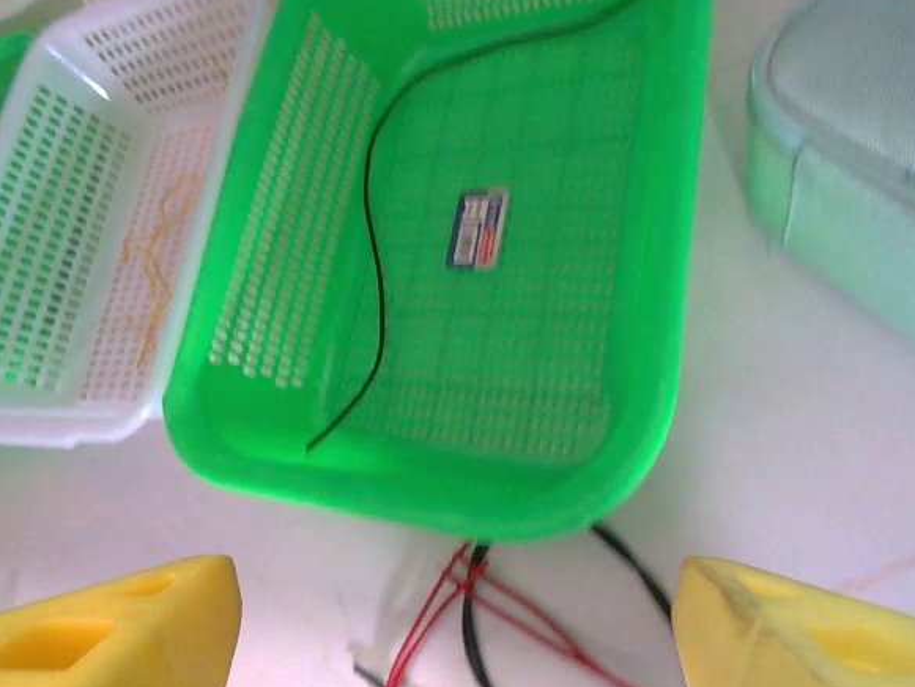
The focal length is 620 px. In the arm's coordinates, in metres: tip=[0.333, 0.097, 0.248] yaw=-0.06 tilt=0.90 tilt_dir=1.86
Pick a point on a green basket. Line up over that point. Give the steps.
Green basket: at (512, 413)
Going straight down, the gripper lands at: (647, 594)
Error right in the picture ≈ -0.064 m
Error up in the picture ≈ 0.096 m
Picture right, in the arm's axes = (cos(yaw), sin(yaw)) = (cos(-0.06), sin(-0.06)) = (0.998, -0.060)
Picture up, in the arm's axes = (-sin(yaw), cos(yaw)) = (0.060, 0.998)
Move = error right × picture right + error up × picture up = -0.064 × (0.998, -0.060) + 0.096 × (0.060, 0.998) = (-0.058, 0.100) m
New position = tip + move = (0.333, 0.097) + (-0.058, 0.100) = (0.275, 0.197) m
Distance to move = √((-0.058)² + 0.100²) = 0.116 m
Lined up to begin with (within 0.02 m)? 0.116 ≥ 0.02, so no
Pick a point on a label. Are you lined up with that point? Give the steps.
Label: at (474, 248)
Going straight down, the gripper lands at: (647, 594)
Error right in the picture ≈ -0.084 m
Error up in the picture ≈ 0.205 m
Picture right, in the arm's axes = (cos(yaw), sin(yaw)) = (cos(-0.06), sin(-0.06)) = (0.998, -0.060)
Picture up, in the arm's axes = (-sin(yaw), cos(yaw)) = (0.060, 0.998)
Move = error right × picture right + error up × picture up = -0.084 × (0.998, -0.060) + 0.205 × (0.060, 0.998) = (-0.072, 0.210) m
New position = tip + move = (0.333, 0.097) + (-0.072, 0.210) = (0.261, 0.307) m
Distance to move = √((-0.072)² + 0.210²) = 0.222 m
Lined up (within 0.02 m)? 0.222 ≥ 0.02, so no
